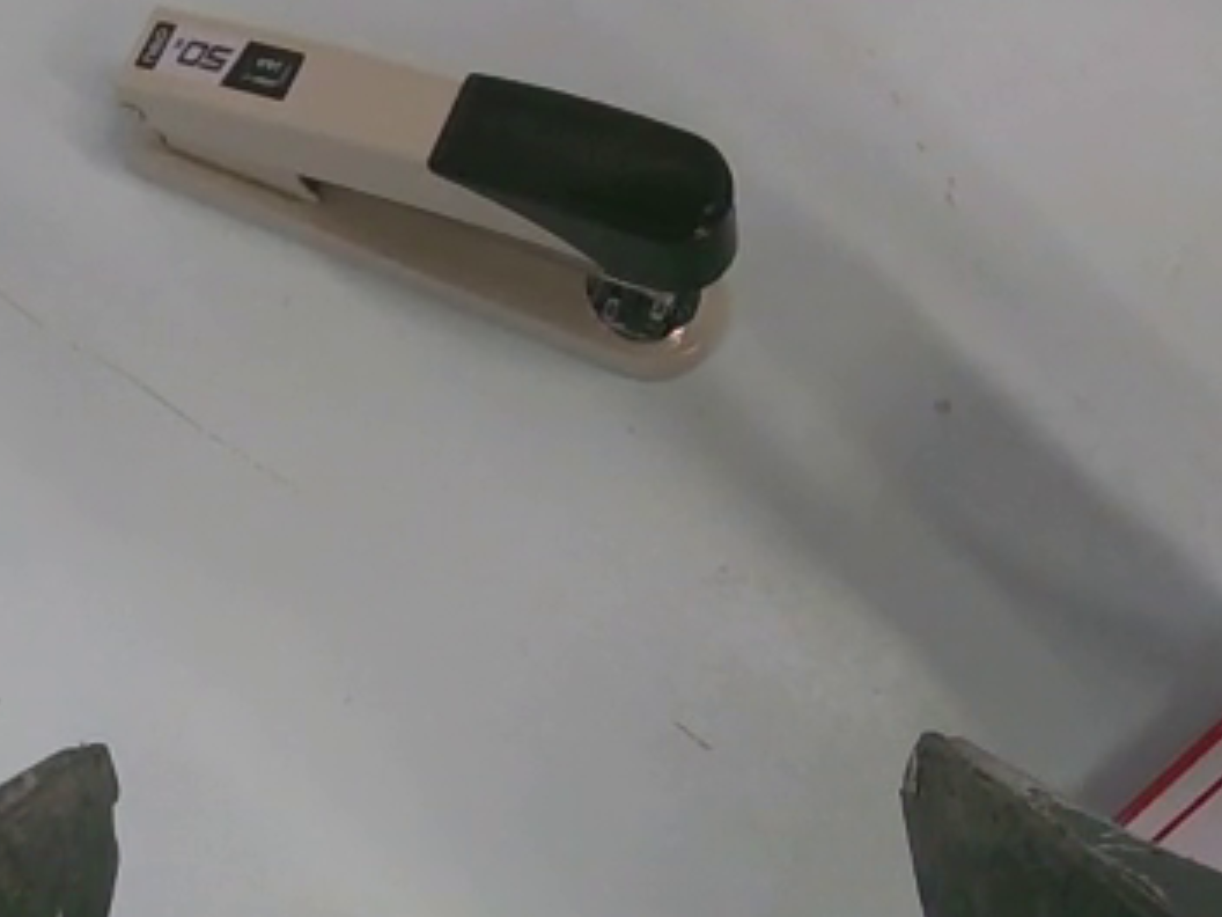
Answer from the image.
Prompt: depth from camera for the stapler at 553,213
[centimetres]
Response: 28.9 cm

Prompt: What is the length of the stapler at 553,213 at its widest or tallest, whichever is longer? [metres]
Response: 0.146 m

